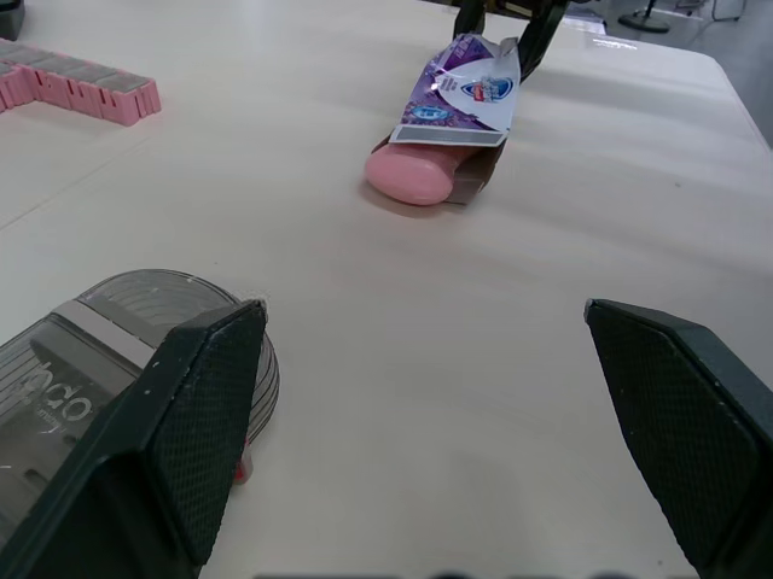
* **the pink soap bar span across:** 31mm.
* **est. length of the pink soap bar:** 47mm.
